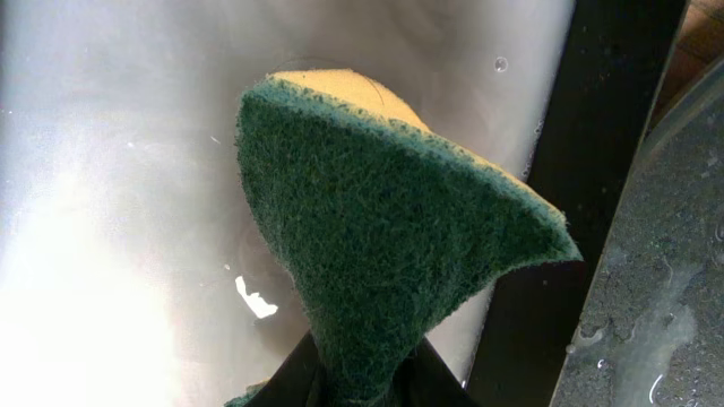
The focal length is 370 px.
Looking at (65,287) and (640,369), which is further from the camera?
(640,369)

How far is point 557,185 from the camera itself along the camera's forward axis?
12.1 cm

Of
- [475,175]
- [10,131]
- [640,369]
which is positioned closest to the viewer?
[475,175]

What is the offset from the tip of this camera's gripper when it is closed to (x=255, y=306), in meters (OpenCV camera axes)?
(-0.038, 0.003, 0.036)

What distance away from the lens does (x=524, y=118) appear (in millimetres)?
132

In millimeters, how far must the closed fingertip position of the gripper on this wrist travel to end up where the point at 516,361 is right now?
63

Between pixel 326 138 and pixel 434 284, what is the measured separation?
3.2 cm

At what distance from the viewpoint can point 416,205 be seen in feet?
0.203

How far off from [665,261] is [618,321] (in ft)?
0.105

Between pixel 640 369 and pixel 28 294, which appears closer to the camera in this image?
pixel 28 294

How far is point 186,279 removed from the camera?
0.126 metres

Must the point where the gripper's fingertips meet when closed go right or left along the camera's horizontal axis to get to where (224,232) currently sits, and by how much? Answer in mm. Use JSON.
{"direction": "left", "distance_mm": 47}

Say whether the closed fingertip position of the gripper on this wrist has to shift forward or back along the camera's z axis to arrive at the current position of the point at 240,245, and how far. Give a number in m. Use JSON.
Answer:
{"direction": "forward", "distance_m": 0.032}

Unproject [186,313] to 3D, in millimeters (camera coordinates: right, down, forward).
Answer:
(-63, 39, 128)

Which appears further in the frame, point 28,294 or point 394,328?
point 28,294

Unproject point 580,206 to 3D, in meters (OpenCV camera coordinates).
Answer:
(0.066, 0.001, 0.112)

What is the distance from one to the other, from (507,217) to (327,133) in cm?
3.4

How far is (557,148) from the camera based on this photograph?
0.409 feet

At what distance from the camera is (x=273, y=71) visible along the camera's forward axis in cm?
11.8

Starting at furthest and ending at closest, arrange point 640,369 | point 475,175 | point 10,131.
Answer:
point 640,369, point 10,131, point 475,175

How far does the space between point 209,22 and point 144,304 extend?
0.096 m

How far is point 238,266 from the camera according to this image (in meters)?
0.128

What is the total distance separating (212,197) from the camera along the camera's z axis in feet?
0.402

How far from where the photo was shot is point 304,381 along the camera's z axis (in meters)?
0.061

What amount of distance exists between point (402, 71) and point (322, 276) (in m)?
0.083

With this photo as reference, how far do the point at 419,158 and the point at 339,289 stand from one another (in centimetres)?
2.7

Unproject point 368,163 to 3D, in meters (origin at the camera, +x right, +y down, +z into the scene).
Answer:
(0.001, -0.007, 0.062)
